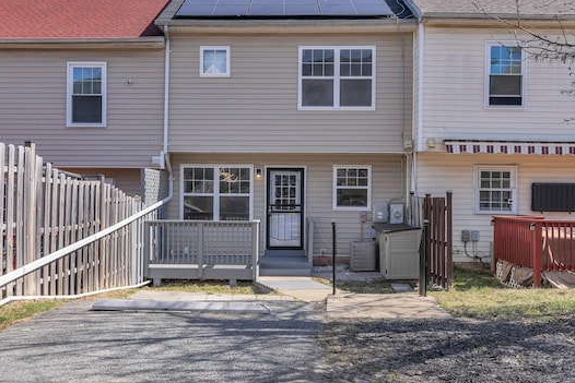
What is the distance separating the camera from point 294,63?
1352 centimetres

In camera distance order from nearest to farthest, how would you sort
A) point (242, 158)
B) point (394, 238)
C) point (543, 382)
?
point (543, 382) < point (394, 238) < point (242, 158)

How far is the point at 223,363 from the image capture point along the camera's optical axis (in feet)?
15.4

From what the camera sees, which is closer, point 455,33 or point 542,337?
point 542,337

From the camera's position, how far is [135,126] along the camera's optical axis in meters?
13.5

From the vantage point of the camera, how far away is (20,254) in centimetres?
671

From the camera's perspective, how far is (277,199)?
14170 mm

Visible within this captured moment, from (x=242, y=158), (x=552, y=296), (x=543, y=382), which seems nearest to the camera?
(x=543, y=382)

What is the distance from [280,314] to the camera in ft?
22.7

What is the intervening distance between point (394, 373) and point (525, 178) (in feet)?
33.6

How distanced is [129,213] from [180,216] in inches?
130

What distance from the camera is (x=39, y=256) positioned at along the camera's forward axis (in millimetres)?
7253

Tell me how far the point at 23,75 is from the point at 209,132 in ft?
15.0

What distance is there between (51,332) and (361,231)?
9316 millimetres

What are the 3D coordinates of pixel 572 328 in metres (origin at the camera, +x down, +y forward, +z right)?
(1.40, 6.02, 2.89)

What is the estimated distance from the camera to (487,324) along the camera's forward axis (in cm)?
640

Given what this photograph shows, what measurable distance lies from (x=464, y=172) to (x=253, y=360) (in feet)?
32.0

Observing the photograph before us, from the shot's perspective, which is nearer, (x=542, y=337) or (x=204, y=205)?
(x=542, y=337)

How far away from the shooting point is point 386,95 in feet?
44.4

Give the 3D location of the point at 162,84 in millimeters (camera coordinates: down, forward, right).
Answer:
(-2489, 13519, -2908)

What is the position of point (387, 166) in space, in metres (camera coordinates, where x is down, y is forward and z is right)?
(-0.60, 14.03, 2.38)

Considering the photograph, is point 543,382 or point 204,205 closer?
point 543,382

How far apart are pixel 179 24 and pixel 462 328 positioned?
9722mm
